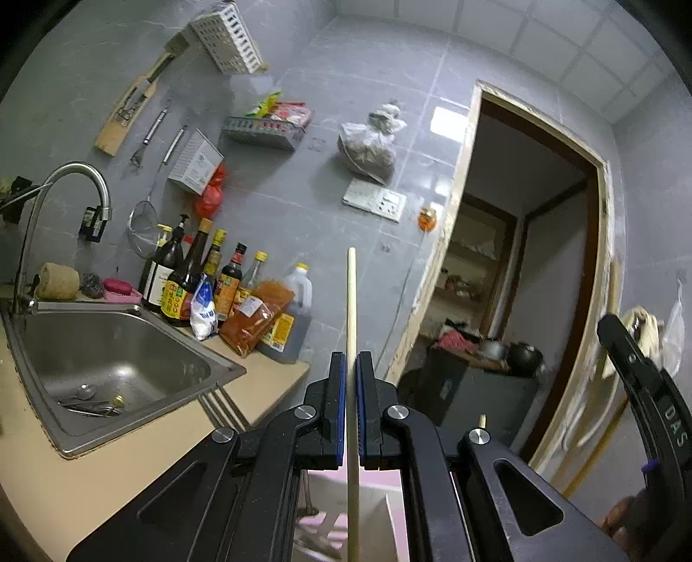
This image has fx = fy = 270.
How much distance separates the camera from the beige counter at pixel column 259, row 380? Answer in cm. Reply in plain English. The estimated depth of the beige counter at pixel column 259, row 380 from the camera is 48.3 cm.
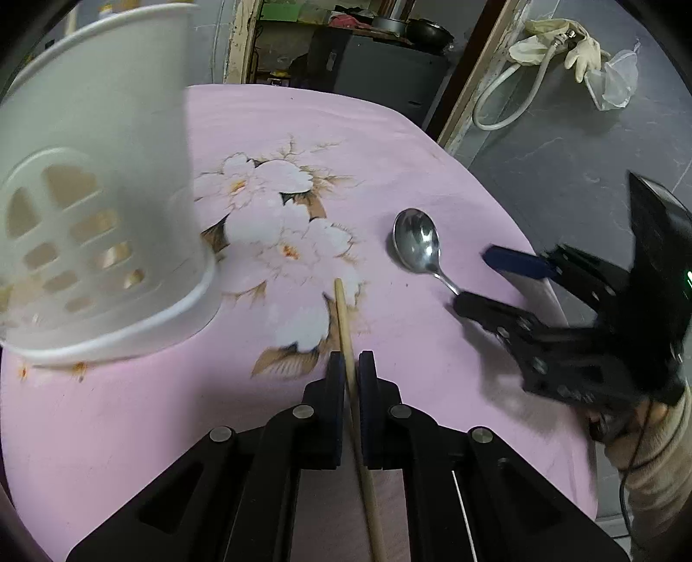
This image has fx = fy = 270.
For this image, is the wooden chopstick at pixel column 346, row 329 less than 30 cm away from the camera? Yes.
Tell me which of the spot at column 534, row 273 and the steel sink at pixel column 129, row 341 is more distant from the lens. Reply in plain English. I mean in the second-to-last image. For the spot at column 534, row 273 versus the steel sink at pixel column 129, row 341, the deeper object is the spot at column 534, row 273.
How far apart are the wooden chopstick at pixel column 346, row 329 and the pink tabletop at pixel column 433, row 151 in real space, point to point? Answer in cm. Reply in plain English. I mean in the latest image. The direct distance between the wooden chopstick at pixel column 346, row 329 and the pink tabletop at pixel column 433, row 151 works out to 27.6 cm.
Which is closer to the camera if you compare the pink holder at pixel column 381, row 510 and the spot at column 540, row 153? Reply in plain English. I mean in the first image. From the camera's viewpoint, the closer of the pink holder at pixel column 381, row 510 and the spot at column 540, row 153 is the pink holder at pixel column 381, row 510.
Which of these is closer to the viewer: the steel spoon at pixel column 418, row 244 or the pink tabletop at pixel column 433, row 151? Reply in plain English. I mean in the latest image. Looking at the steel spoon at pixel column 418, row 244 and the pink tabletop at pixel column 433, row 151, the camera sits closer to the steel spoon.
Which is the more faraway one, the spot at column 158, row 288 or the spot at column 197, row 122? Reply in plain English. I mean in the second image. As for the spot at column 158, row 288 and the spot at column 197, row 122, the farther away is the spot at column 197, row 122.
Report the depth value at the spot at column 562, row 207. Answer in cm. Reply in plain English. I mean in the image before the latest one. From the look of it, the spot at column 562, row 207 is 124.8 cm from the camera.
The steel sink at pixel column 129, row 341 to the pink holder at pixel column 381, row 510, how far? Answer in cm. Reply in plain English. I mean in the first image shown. The straight-line distance between the steel sink at pixel column 129, row 341 and the pink holder at pixel column 381, row 510 is 62.1 cm.
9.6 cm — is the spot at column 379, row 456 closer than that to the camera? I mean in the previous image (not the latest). Yes.
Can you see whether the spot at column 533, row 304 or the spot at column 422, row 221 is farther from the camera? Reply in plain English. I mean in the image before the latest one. Of the spot at column 533, row 304 and the spot at column 422, row 221, the more distant from the viewpoint is the spot at column 533, row 304.
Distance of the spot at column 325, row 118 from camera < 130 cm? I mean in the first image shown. Yes.
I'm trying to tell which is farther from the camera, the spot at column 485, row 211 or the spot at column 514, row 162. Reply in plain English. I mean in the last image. Between the spot at column 485, row 211 and the spot at column 514, row 162, the more distant from the lens is the spot at column 514, row 162.
